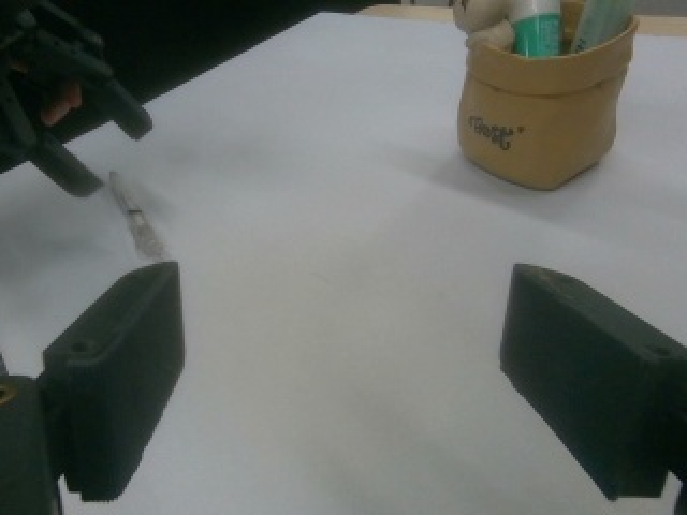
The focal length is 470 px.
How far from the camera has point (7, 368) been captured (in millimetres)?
243

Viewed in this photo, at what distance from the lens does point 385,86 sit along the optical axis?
0.414 m

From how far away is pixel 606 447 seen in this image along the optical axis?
75 mm

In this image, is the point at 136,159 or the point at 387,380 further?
the point at 136,159

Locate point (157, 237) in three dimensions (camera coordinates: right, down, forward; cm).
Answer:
(-12.7, -1.4, 30.8)

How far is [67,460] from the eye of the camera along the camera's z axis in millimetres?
66

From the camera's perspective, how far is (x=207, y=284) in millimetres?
266

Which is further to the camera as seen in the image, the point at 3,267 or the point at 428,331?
the point at 3,267

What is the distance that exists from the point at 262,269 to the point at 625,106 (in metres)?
0.263

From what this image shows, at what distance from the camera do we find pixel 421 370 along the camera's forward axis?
0.672 ft

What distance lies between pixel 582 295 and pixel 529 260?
0.163 metres

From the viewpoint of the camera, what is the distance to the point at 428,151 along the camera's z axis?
12.91 inches

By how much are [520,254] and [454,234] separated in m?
0.035

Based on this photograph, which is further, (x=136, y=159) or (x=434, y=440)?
(x=136, y=159)

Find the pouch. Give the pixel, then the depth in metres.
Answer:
[544, 119], 0.245 metres

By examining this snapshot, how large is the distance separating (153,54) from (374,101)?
59.1 cm

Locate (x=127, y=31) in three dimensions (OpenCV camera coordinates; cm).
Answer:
(-37.1, -39.0, 76.6)

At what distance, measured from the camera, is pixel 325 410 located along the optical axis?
0.197m

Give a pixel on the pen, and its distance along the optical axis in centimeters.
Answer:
(134,215), 33.1 centimeters
